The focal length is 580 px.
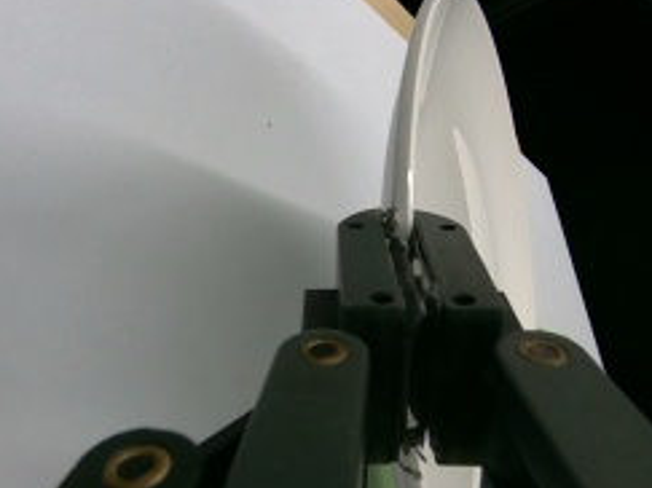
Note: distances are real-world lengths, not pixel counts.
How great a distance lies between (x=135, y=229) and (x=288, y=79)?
0.459ft

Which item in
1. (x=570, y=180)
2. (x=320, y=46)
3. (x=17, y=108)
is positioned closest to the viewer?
(x=17, y=108)

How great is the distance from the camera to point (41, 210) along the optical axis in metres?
0.164

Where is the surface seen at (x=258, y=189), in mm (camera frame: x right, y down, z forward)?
(-28, -23, 247)

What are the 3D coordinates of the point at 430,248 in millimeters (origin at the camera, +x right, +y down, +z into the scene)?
(19, 1, 108)

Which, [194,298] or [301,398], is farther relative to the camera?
[194,298]

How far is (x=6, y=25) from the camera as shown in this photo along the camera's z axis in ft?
0.567

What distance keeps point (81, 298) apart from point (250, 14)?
0.177 meters

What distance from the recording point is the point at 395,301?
8.4cm

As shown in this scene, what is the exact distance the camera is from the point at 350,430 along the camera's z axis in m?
0.059

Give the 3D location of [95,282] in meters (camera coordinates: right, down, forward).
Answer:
(-0.067, 0.011, 0.172)

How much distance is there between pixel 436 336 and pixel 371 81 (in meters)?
0.320

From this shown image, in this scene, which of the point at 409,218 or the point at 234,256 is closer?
the point at 409,218

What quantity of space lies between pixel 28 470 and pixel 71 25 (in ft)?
0.448

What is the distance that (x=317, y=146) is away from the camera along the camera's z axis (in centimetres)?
29.9

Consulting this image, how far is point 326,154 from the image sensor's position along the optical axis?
0.996 feet

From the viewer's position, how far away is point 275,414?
0.061 m

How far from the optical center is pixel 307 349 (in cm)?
7.4

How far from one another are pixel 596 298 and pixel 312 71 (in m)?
0.911

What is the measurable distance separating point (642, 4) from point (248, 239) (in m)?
1.034

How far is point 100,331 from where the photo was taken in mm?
168

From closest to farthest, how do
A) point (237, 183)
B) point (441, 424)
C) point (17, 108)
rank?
point (441, 424)
point (17, 108)
point (237, 183)

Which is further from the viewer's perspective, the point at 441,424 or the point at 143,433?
the point at 441,424
